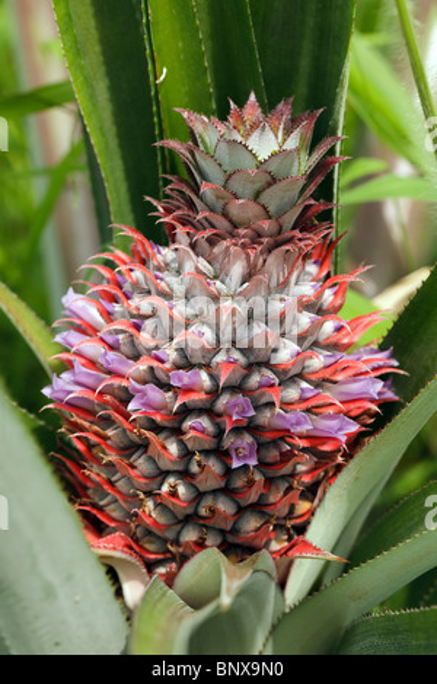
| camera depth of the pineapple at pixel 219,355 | 30.2 cm |
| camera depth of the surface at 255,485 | 30.3 cm |
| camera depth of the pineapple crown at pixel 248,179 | 30.1 cm |
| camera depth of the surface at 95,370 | 31.9 cm |
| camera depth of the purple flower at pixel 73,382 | 31.9 cm |
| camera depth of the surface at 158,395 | 30.0 cm |
